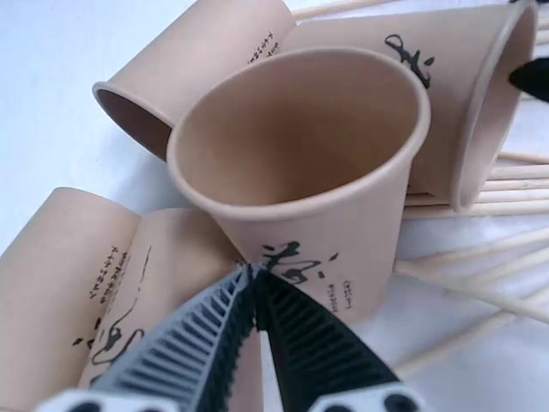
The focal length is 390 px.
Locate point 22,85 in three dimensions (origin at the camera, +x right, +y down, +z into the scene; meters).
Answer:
(-0.193, -0.093, 0.297)

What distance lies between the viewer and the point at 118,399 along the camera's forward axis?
73mm

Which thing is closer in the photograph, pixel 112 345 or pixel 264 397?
pixel 112 345

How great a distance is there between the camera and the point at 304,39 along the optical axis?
0.180 metres

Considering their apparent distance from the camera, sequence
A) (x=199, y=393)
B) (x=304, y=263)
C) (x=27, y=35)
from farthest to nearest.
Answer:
(x=27, y=35), (x=304, y=263), (x=199, y=393)

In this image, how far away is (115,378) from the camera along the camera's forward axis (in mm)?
85

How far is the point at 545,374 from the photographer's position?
150 mm

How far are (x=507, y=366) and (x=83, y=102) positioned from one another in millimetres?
289

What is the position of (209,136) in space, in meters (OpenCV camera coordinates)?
(-0.023, -0.025, 0.138)

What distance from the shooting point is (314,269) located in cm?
11.6

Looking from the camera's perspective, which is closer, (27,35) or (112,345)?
(112,345)

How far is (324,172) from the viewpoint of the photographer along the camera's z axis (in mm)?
159

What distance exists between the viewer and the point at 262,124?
0.148 meters

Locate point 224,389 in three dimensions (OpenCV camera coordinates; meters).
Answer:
(-0.012, 0.042, 0.090)

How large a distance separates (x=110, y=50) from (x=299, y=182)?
20.7 centimetres

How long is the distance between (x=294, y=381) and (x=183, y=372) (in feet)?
0.083

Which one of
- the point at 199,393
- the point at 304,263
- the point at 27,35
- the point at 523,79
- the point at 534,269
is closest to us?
the point at 199,393

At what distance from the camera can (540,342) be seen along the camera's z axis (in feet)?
0.506

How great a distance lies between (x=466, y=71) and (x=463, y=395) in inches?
4.81

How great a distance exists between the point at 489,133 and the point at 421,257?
60 millimetres

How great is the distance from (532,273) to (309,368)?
12.5cm

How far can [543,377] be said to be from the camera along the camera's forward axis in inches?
5.88
